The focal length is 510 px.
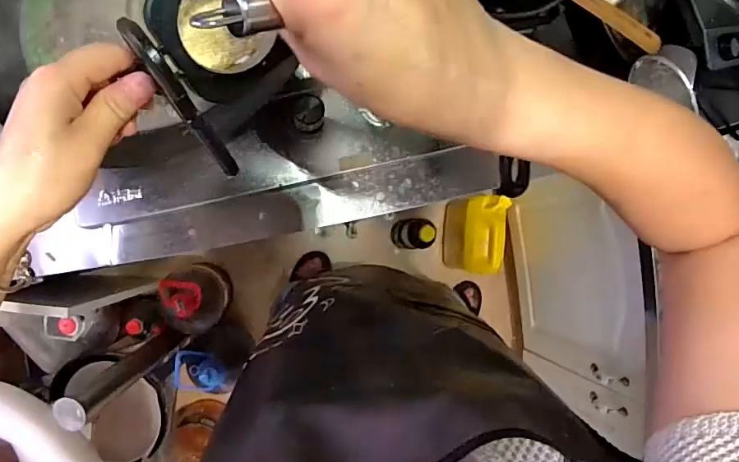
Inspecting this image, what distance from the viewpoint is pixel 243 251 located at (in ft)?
4.296

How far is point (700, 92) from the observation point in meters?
0.673

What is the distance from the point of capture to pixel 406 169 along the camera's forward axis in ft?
2.007

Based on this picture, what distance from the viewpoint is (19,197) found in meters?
0.188

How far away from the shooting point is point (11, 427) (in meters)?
0.524

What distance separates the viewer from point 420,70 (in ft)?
0.538

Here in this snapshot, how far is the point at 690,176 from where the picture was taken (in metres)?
0.208

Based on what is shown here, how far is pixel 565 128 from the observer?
0.629 feet

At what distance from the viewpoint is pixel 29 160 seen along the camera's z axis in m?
0.188
